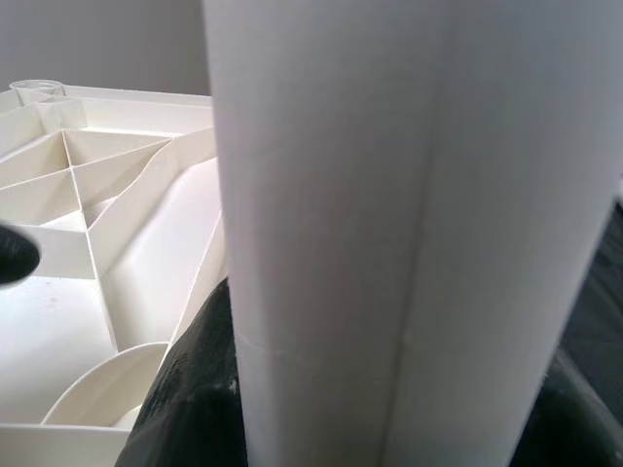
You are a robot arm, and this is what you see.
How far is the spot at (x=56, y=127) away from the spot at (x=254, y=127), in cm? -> 50.5 cm
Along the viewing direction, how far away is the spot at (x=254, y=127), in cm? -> 5.3 cm
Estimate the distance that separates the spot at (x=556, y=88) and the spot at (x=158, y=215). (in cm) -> 28.6 cm
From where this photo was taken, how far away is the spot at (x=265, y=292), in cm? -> 6.0 cm
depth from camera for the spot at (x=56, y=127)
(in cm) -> 45.7 cm
